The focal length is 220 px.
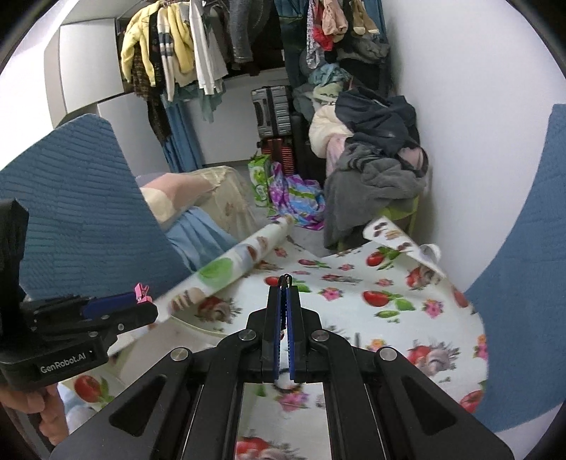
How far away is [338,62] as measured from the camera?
104.0cm

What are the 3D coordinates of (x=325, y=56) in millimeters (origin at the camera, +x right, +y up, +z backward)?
(262, 1051, -932)

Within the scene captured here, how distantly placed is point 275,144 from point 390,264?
1276 millimetres

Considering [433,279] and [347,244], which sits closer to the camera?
[433,279]

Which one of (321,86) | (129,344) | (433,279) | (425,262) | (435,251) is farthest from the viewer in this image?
(321,86)

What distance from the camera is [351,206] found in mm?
722

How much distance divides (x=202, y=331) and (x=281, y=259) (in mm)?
457

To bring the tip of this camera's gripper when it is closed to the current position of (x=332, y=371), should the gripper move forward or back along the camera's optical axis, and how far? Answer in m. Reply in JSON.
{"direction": "back", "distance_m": 0.069}

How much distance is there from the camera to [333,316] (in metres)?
0.42

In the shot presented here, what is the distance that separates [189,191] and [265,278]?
33.0 cm

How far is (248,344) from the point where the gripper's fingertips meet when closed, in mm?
56

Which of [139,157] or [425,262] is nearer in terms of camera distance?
[425,262]

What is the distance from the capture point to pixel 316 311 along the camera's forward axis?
438 millimetres

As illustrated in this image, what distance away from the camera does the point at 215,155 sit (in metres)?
2.37

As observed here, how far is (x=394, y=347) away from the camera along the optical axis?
0.34 meters

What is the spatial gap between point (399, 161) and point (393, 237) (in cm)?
37.6

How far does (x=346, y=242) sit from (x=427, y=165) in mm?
498

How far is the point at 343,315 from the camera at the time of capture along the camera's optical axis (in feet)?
1.37

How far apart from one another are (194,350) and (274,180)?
1.23 meters

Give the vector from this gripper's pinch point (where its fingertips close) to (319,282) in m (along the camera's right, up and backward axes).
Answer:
(0.098, -0.079, -0.408)

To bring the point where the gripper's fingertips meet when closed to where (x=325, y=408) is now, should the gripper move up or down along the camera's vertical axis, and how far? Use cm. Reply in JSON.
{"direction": "down", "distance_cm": 25.6}

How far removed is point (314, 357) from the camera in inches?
2.82

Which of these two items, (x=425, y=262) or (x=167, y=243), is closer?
(x=425, y=262)

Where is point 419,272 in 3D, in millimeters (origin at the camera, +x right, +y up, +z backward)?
(371, -98, -492)

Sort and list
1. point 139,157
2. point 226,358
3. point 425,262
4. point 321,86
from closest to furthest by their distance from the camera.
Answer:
point 226,358, point 425,262, point 321,86, point 139,157

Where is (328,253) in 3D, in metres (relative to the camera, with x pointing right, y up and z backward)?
(0.242, -0.086, -1.099)

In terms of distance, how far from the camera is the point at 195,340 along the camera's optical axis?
41.2cm
